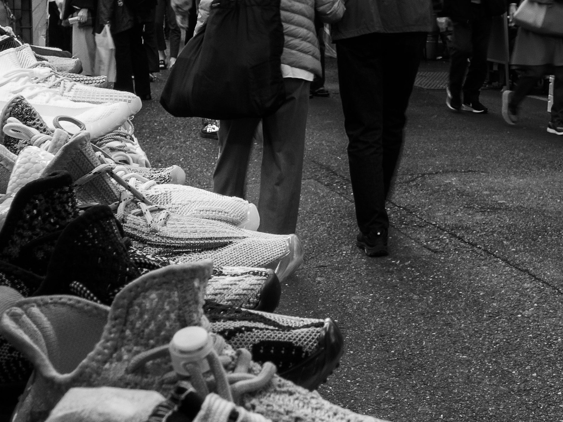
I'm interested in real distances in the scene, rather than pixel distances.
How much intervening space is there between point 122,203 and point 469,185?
474 cm

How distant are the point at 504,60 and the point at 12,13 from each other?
5.75 metres

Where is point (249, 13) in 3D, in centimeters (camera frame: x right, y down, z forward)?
(-12, -77, 383)

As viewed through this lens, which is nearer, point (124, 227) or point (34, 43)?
point (124, 227)

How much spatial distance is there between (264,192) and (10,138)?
2.68 meters

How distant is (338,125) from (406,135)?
627 mm

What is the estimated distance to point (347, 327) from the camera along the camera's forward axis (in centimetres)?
347

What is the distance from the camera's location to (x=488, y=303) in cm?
372

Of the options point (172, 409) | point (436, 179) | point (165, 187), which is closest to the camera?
point (172, 409)

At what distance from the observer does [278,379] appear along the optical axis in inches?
36.9

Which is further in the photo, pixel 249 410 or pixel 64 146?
pixel 64 146

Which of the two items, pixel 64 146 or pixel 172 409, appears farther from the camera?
pixel 64 146

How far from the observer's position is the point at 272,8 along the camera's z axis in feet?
12.7

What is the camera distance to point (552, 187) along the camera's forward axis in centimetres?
587

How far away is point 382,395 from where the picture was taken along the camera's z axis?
289cm

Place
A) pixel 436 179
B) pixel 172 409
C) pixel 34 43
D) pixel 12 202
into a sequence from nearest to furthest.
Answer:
pixel 172 409 < pixel 12 202 < pixel 34 43 < pixel 436 179

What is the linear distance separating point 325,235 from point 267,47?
124 centimetres

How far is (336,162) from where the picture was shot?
6616 millimetres

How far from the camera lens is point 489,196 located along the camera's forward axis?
5581mm

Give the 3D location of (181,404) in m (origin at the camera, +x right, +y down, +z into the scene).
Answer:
(-0.08, 0.15, 0.78)

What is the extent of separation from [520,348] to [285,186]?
1377 mm

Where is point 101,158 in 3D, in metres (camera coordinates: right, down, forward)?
(-0.26, -0.08, 1.47)

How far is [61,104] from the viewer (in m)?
1.98
